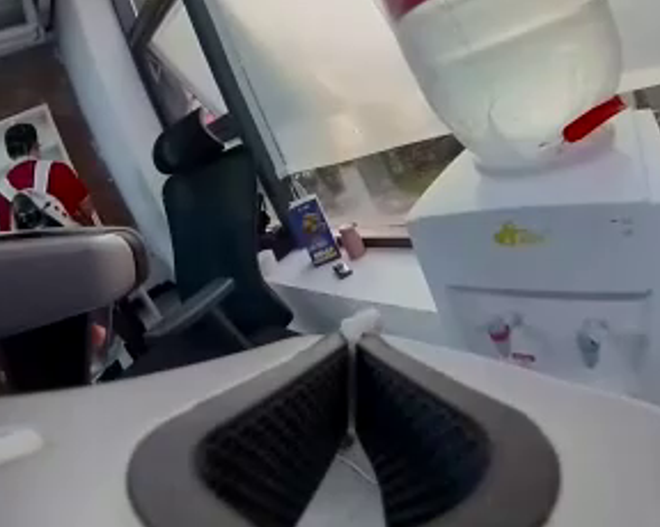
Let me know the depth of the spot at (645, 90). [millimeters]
573mm.
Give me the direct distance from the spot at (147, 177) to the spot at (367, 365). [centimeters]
About 236.9cm, straight-line.
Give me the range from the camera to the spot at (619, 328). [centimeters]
31.4cm, roughly.
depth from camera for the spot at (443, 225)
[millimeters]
About 382mm.
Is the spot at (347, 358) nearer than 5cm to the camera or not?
no
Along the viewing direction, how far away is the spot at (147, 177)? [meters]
It's about 2.071m away.
